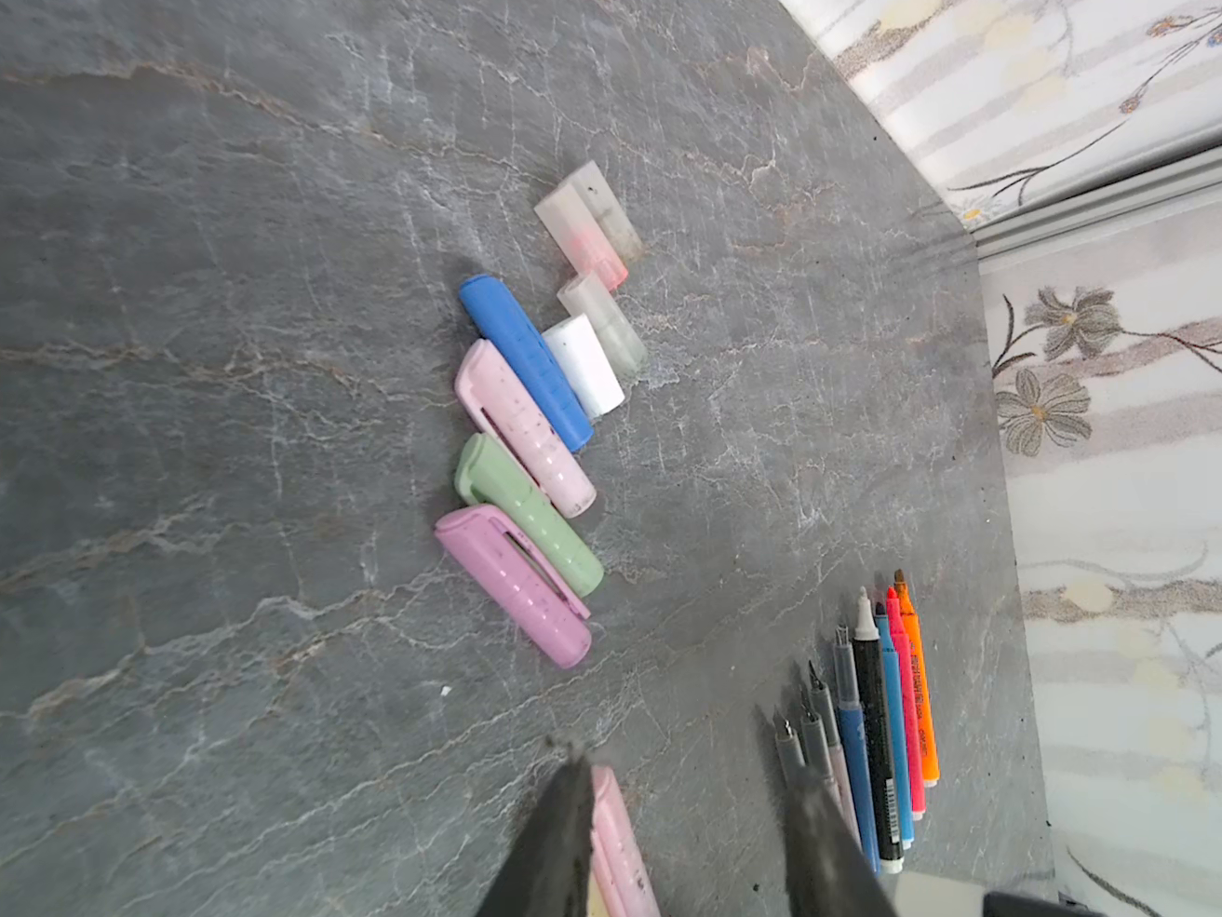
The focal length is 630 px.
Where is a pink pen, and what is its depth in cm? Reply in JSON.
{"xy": [488, 385], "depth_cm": 17.8}
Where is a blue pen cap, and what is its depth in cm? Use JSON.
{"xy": [488, 300], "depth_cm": 18.1}
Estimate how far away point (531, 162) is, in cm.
21.4
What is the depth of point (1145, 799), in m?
0.657
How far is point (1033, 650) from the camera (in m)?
0.733
